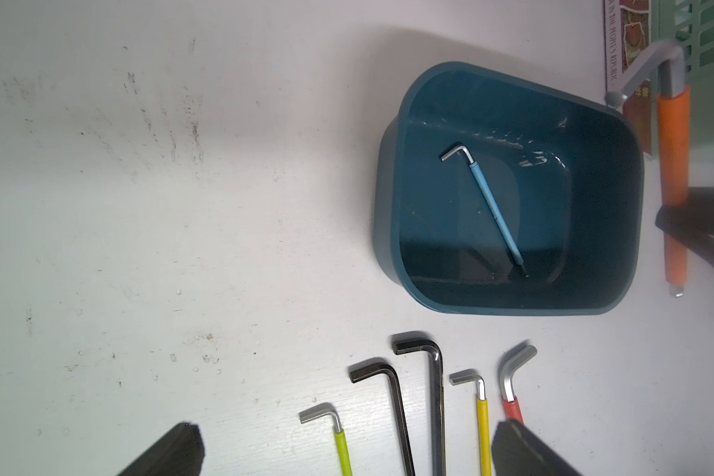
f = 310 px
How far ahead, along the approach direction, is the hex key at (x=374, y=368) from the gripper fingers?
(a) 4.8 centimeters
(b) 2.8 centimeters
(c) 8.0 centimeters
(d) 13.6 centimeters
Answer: d
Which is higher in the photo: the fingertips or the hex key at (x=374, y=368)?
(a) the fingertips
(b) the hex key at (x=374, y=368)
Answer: b
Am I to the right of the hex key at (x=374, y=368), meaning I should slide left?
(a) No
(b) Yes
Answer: a
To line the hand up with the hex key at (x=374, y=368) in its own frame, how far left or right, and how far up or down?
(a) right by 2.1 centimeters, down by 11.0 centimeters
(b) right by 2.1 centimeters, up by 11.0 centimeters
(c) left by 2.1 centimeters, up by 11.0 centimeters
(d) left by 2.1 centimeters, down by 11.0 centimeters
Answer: a
